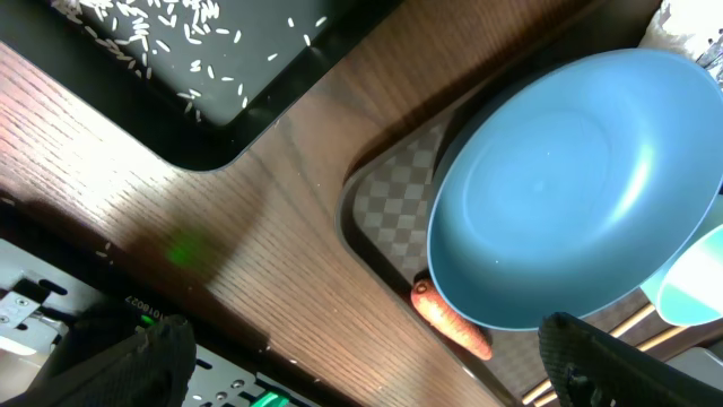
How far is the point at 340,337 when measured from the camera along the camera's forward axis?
1.069 feet

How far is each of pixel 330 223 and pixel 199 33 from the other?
5.55 inches

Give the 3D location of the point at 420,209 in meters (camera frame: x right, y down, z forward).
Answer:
(0.042, 0.004, 0.270)

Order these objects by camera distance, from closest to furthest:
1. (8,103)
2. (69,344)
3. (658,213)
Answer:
(8,103)
(69,344)
(658,213)

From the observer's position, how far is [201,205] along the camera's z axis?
0.241 metres

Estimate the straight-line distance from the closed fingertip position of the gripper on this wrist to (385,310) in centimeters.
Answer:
23.1

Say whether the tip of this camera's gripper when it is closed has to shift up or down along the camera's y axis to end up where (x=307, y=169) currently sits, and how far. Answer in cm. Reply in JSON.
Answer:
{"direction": "up", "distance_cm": 5.7}

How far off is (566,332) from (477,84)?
0.183 meters

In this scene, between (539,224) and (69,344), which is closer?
(69,344)

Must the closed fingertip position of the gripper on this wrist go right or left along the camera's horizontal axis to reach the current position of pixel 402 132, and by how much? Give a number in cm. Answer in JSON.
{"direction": "right", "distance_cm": 2.6}

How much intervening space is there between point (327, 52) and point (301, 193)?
0.307 ft

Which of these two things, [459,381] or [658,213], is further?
[459,381]

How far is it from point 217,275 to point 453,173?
18.6cm

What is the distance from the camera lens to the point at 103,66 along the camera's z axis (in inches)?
7.27

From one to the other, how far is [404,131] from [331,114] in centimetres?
4.9

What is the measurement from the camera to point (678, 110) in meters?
0.228

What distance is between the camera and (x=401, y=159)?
247 mm

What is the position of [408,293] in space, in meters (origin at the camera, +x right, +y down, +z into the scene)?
(0.037, 0.074, 0.304)

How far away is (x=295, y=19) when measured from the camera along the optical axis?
0.195 metres

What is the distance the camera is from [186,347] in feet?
0.314

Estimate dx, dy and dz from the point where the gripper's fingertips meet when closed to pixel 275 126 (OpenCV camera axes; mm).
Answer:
(-53, -81, 127)

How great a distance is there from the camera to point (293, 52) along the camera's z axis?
0.202m

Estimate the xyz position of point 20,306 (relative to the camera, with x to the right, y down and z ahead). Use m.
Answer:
(-0.206, 0.062, 0.218)

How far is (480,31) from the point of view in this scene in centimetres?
21.4

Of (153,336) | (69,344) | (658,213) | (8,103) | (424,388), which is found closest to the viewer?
(153,336)

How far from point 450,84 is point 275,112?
10.9cm

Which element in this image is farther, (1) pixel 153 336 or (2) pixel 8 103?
(2) pixel 8 103
